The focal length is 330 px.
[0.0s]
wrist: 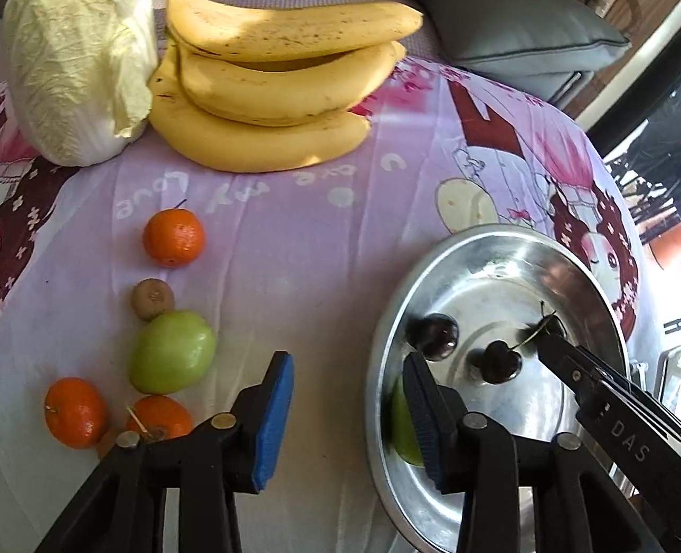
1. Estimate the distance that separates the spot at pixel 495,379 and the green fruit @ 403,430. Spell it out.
three inches
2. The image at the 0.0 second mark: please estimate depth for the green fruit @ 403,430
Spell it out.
six inches
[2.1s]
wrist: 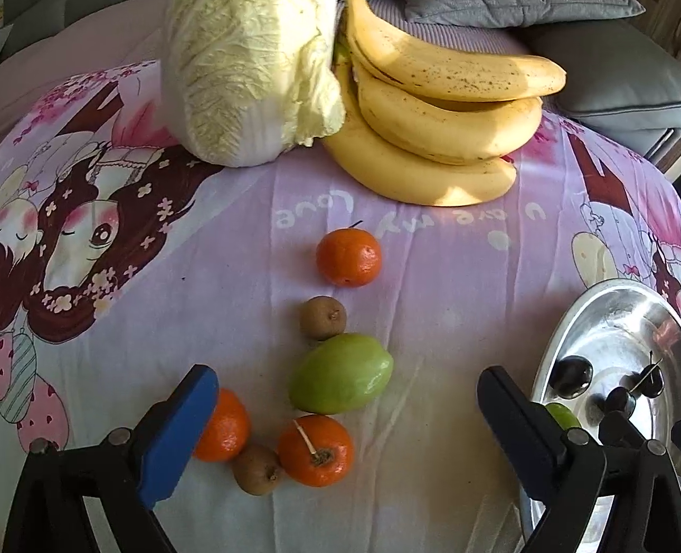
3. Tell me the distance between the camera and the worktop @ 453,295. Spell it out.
eight inches
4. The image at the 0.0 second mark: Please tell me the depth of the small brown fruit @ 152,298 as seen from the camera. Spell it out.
six inches
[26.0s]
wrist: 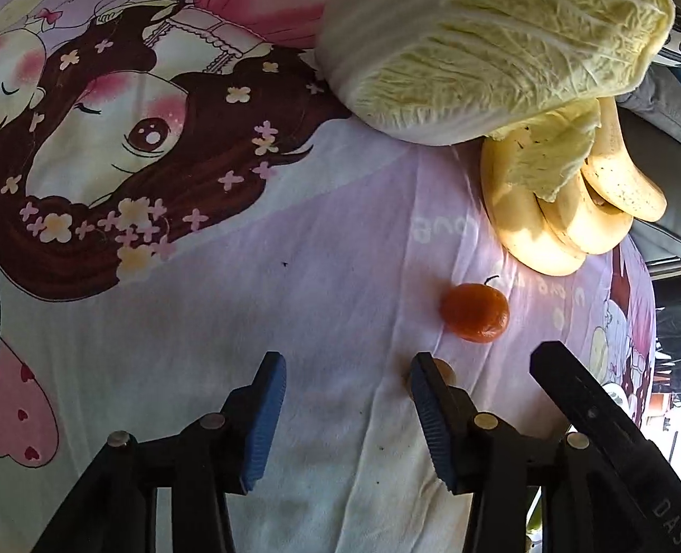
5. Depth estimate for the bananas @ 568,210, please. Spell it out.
six inches
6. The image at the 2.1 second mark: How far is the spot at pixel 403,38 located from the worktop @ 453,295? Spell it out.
seven inches
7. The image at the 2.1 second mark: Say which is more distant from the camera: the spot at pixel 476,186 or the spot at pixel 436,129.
the spot at pixel 476,186
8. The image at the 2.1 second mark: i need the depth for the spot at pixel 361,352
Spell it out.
six inches
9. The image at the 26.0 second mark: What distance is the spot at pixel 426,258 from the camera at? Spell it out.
seven inches
